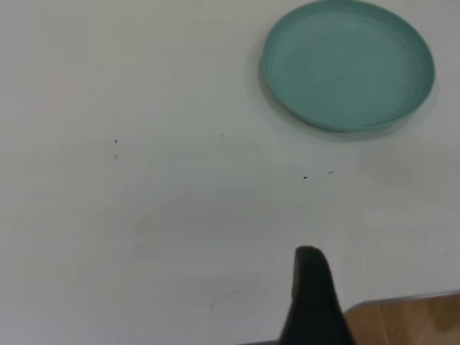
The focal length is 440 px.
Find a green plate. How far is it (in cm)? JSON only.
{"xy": [350, 67], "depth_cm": 53.1}
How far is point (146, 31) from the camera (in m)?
0.563
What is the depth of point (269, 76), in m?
0.520
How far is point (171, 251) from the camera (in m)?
0.432
